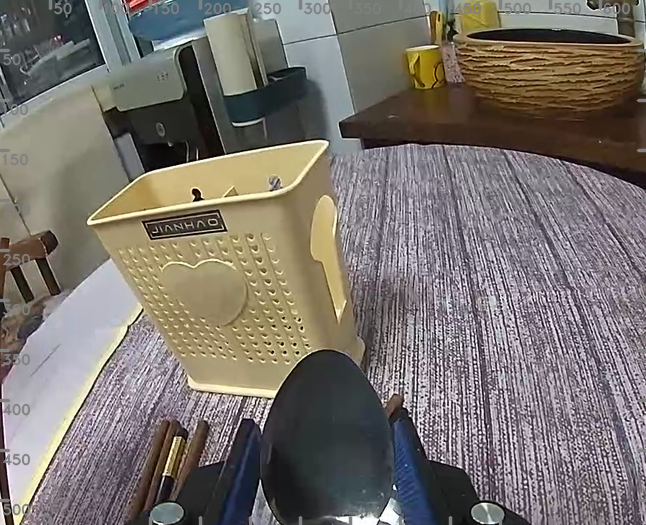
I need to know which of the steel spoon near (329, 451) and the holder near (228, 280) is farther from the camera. holder
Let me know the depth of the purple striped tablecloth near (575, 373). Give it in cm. 25
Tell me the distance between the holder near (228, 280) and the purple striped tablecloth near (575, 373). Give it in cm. 23
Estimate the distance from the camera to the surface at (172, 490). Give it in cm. 24
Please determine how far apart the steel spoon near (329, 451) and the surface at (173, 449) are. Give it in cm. 20
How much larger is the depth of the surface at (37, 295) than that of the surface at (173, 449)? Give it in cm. 55
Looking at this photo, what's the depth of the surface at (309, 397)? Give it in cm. 13
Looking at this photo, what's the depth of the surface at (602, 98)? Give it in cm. 59
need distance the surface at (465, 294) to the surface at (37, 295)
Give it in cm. 88
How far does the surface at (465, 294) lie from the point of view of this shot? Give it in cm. 34
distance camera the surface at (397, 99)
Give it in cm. 95
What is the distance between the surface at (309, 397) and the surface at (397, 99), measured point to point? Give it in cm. 93
